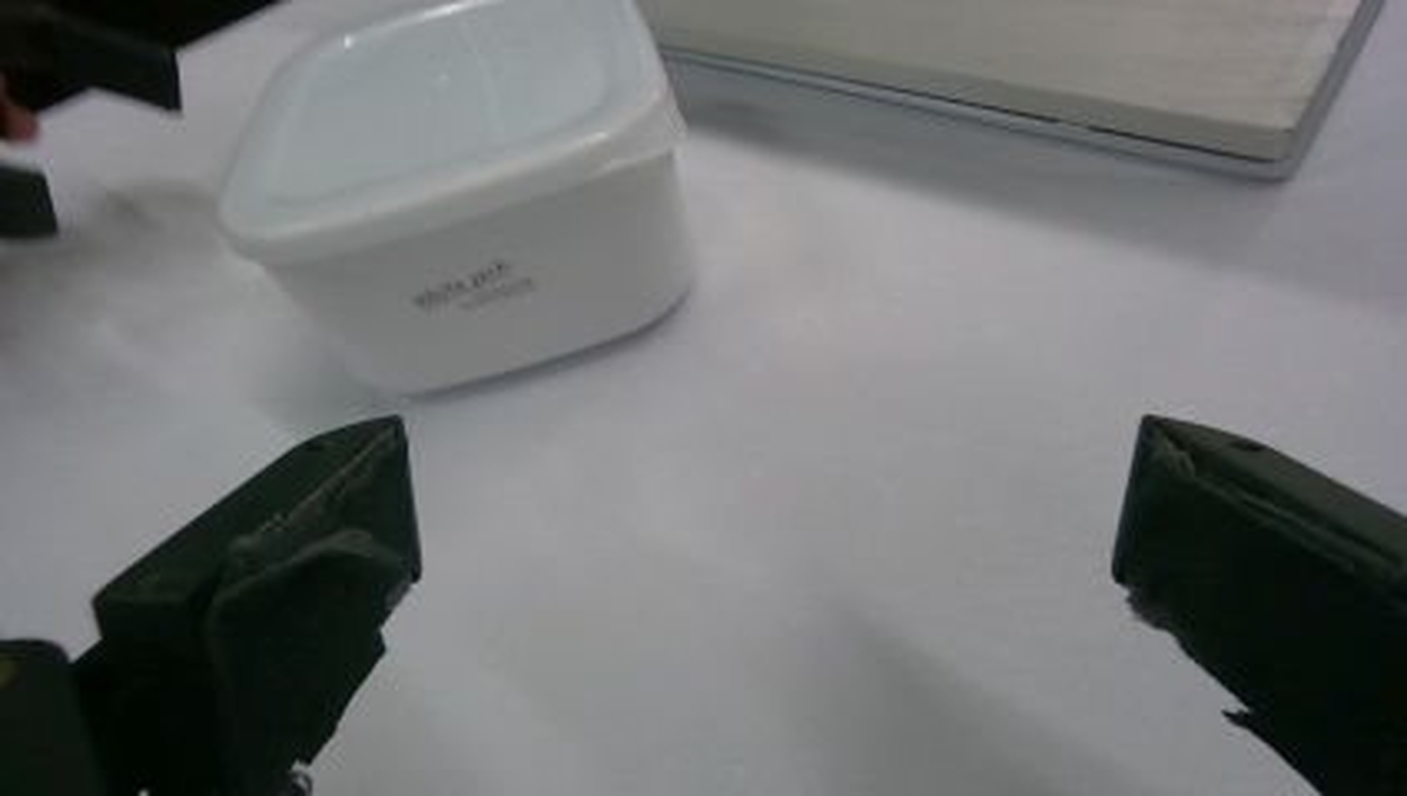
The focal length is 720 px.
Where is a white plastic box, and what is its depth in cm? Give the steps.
Pixel: (452, 203)
Edge pixels: (248, 255), (680, 125)
Size in the image = sqrt((680 - 248)**2 + (255 - 125)**2) = 451 px
Real size ~ 10.5 cm
Depth = focal length * real size / size in the image = 720 * 10.5 / 451 = 16.8 cm
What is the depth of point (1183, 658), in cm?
13.2
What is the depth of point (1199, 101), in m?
0.210
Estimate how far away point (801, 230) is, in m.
0.228
